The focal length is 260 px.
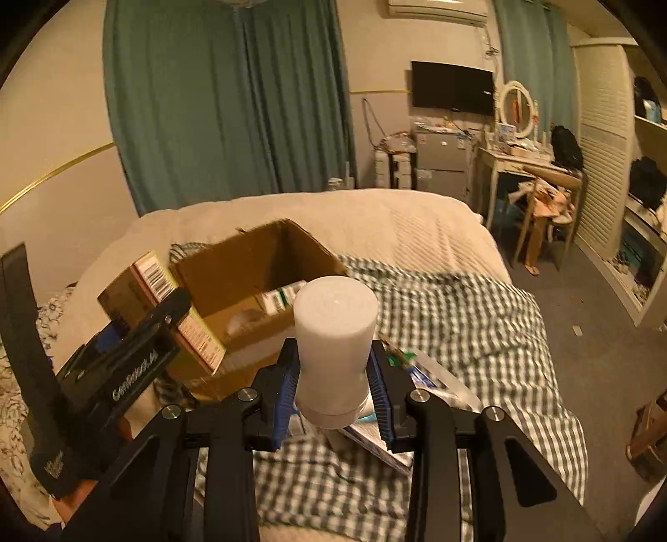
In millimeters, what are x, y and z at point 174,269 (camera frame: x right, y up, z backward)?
(-295, 18, -415)

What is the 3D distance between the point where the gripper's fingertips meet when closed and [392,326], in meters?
0.351

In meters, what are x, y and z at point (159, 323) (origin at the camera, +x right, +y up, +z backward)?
(-0.101, -0.025, -0.124)

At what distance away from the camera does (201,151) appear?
1488 mm

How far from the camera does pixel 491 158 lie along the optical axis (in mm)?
1575

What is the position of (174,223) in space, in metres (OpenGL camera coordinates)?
(-0.603, 0.214, -0.831)

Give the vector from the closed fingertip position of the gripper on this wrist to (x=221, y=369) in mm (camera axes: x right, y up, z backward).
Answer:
(-145, -79, -165)

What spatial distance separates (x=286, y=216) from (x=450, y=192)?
1658mm

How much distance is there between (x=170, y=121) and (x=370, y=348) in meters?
1.766

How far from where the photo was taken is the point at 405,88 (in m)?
1.705

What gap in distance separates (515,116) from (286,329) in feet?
8.296

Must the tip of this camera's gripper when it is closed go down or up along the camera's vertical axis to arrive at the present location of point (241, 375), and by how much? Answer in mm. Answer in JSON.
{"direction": "down", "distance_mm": 93}

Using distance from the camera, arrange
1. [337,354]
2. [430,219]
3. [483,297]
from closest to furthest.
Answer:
[337,354], [483,297], [430,219]

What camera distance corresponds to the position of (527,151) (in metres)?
1.465

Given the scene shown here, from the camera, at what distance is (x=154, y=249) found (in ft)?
2.260

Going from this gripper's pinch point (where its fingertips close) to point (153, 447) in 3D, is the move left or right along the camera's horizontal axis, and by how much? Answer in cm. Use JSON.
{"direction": "left", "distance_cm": 5.1}

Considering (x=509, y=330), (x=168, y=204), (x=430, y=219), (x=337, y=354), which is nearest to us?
(x=337, y=354)

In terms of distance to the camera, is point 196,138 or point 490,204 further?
point 490,204

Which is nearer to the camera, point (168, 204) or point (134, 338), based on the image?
point (134, 338)

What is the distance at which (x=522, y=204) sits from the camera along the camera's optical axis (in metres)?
1.360

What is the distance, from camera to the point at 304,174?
2.480 meters

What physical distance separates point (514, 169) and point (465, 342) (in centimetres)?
185.8

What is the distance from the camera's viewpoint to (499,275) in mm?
479

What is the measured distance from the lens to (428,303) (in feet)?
1.580

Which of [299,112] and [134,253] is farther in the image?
[299,112]

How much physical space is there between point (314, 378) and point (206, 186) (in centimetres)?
188.7

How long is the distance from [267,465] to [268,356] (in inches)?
6.20
